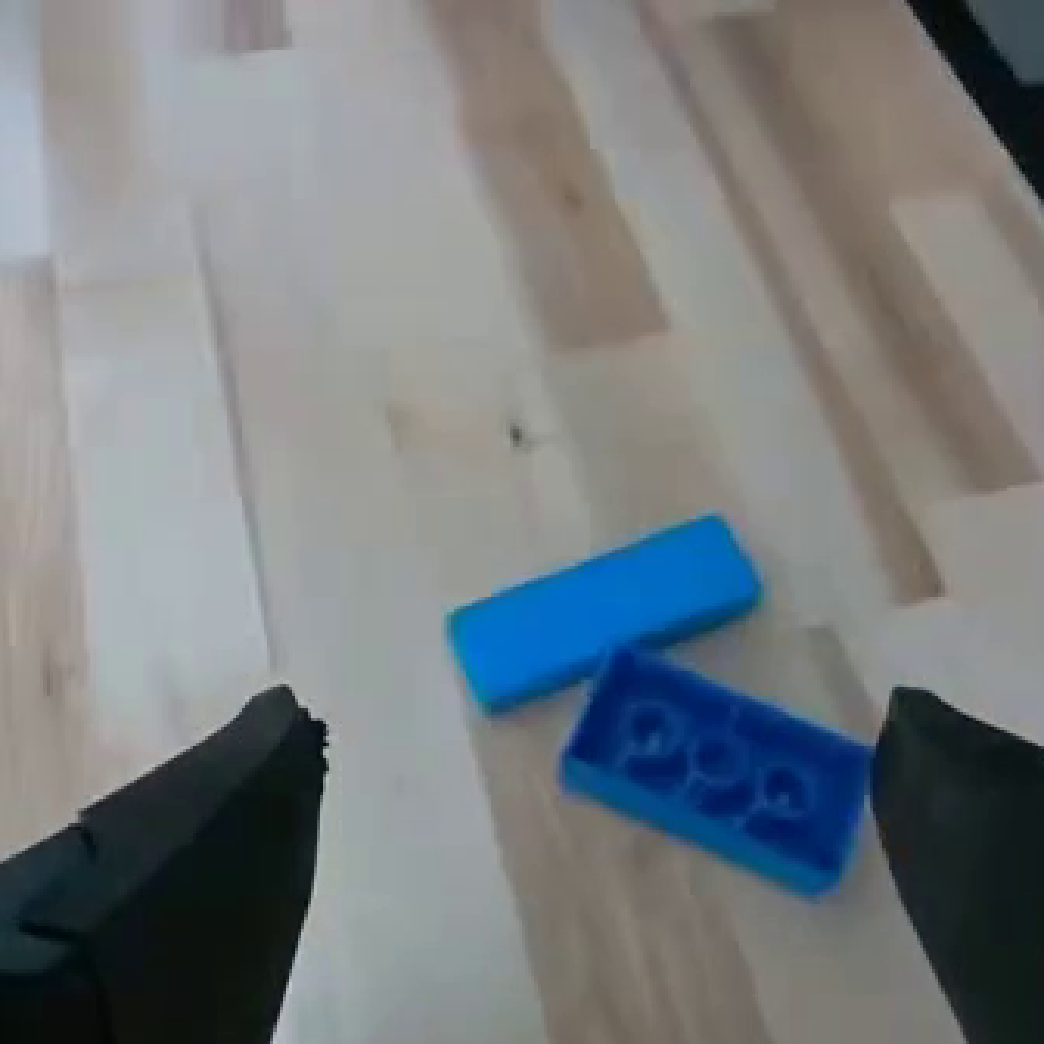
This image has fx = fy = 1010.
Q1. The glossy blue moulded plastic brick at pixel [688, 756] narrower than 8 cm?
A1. yes

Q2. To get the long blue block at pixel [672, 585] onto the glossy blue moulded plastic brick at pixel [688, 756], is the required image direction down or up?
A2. down

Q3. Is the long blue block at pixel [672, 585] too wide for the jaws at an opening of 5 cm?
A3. no

